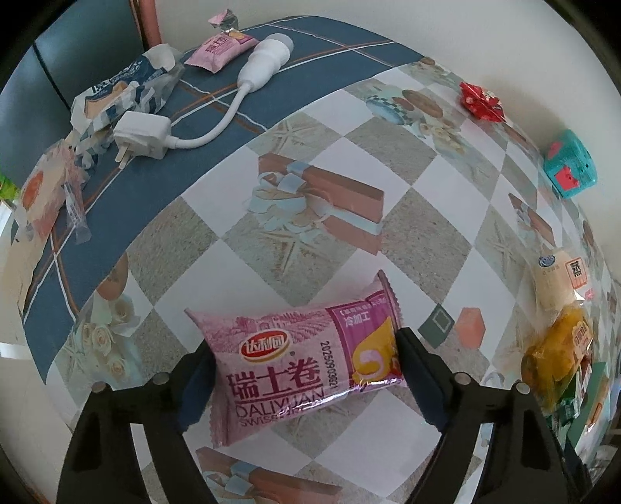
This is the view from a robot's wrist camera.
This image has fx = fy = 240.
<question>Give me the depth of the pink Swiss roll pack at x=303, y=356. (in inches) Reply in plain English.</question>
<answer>The pink Swiss roll pack at x=303, y=356 lies at roughly 3.4 inches from the camera.</answer>
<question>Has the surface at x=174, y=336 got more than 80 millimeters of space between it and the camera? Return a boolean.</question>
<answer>True</answer>
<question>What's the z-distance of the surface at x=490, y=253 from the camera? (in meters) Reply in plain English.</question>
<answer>The camera is separated from the surface at x=490, y=253 by 0.152 meters.</answer>
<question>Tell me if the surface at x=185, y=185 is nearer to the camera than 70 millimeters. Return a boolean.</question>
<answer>False</answer>
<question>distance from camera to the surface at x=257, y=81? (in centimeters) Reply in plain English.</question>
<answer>The range from the camera to the surface at x=257, y=81 is 17.1 centimeters.</answer>
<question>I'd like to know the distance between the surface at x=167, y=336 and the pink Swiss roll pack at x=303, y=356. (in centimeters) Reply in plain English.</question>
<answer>The segment joining the surface at x=167, y=336 and the pink Swiss roll pack at x=303, y=356 has a length of 8.8 centimeters.</answer>
